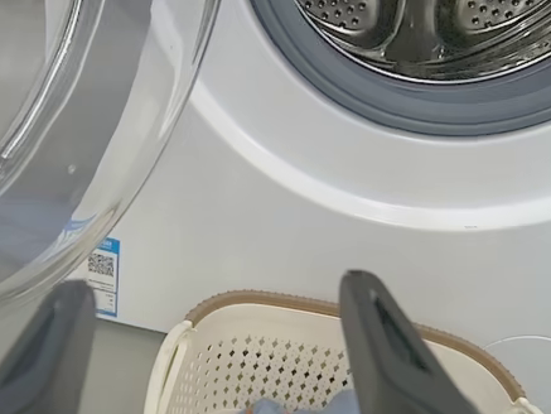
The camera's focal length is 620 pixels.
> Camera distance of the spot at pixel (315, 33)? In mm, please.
roughly 447 millimeters
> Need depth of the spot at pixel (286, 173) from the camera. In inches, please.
roughly 19.4 inches
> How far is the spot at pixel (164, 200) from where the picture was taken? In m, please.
roughly 0.509 meters
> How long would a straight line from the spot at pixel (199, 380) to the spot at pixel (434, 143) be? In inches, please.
roughly 10.8 inches
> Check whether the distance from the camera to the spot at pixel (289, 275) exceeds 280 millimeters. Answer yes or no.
yes
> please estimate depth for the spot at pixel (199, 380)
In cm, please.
roughly 53.0 centimeters
